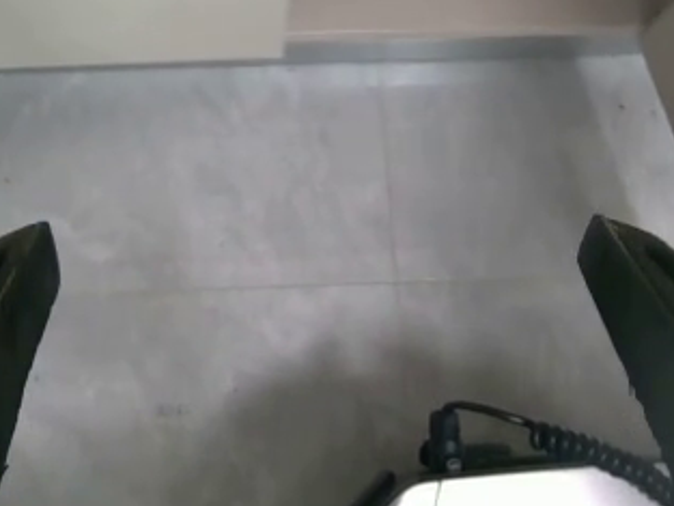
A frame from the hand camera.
Give me the depth of the surface at <593, 395>. Give it in centimetres. Roughly is fine. Tell me briefly.
In this image, the depth of the surface at <593, 395> is roughly 80 centimeters.
Give me the depth of the surface at <194, 175>. Give it in centimetres. Roughly is fine. Tell me briefly.
In this image, the depth of the surface at <194, 175> is roughly 79 centimeters.
Give me the depth of the surface at <433, 356>. Give it in centimetres. Roughly is fine. Tell me briefly.
In this image, the depth of the surface at <433, 356> is roughly 79 centimeters.
Give me the depth of the surface at <472, 298>. Give it in centimetres. Roughly is fine. Tell me briefly.
In this image, the depth of the surface at <472, 298> is roughly 81 centimeters.
